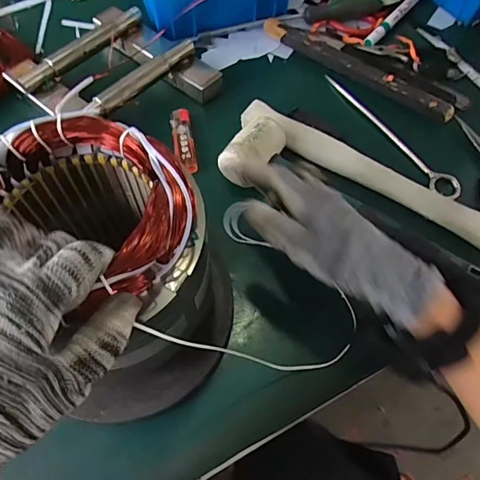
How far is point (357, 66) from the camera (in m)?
0.513
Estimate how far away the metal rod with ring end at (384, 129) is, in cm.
48.2
